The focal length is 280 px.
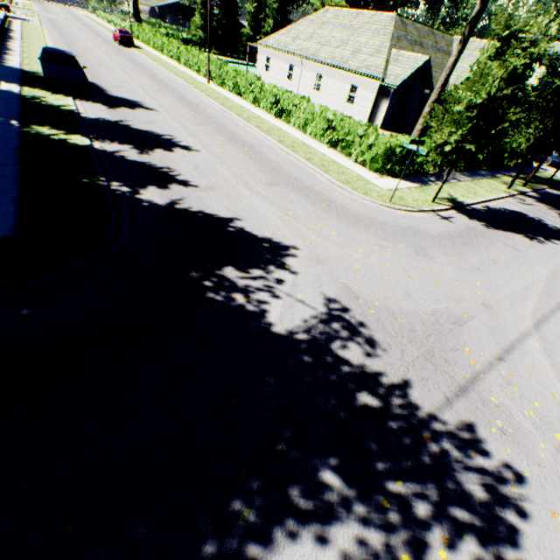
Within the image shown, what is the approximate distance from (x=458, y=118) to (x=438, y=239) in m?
4.28

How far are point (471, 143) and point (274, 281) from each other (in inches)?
398

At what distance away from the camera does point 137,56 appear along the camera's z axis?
105 ft

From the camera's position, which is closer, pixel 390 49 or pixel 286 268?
pixel 286 268

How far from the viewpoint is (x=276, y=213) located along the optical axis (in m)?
9.43

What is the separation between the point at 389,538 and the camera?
3.52 m

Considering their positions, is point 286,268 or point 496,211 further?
point 496,211

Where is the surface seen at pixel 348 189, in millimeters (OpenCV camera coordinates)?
(2976, -3924, 12133)

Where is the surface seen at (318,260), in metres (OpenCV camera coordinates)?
(1.06, -0.55, 7.82)

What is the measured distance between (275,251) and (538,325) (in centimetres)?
722

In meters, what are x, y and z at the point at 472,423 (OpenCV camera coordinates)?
(3.37, 2.53, 4.91)

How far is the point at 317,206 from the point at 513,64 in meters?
7.38

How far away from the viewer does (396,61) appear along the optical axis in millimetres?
22891

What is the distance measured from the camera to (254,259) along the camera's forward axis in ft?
24.0

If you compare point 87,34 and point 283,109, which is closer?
point 283,109

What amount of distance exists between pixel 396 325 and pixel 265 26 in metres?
70.9

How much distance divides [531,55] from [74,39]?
4546cm

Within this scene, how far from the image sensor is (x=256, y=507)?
351cm

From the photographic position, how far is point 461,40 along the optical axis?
15.4m

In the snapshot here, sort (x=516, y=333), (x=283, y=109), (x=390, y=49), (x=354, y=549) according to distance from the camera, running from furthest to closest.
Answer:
(x=390, y=49)
(x=283, y=109)
(x=516, y=333)
(x=354, y=549)

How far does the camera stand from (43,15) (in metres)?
49.4

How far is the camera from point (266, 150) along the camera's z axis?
47.7ft

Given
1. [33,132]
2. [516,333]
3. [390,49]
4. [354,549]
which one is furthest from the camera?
[390,49]
